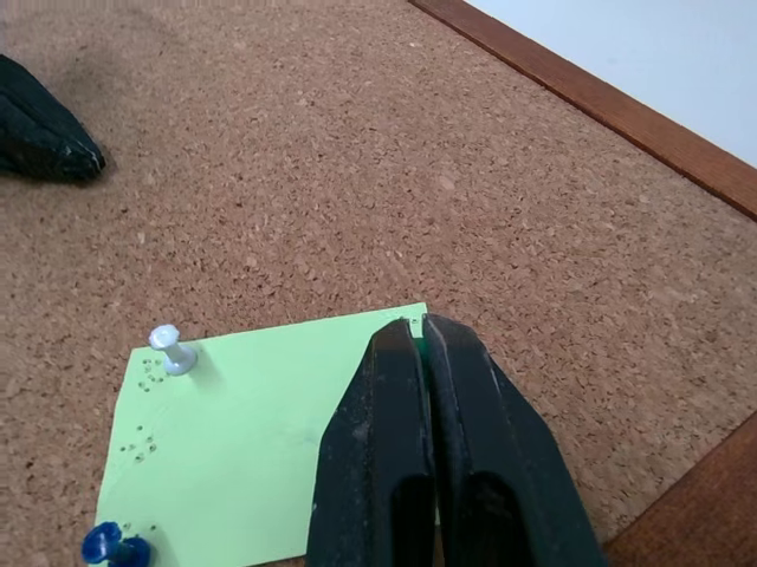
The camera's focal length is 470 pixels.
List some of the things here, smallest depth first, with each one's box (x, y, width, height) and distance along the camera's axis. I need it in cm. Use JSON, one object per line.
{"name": "green paper note", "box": [97, 304, 329, 263], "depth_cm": 9.8}
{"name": "white push pin", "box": [149, 325, 49, 51], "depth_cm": 10.9}
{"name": "cork board", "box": [0, 0, 757, 567], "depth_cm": 15.3}

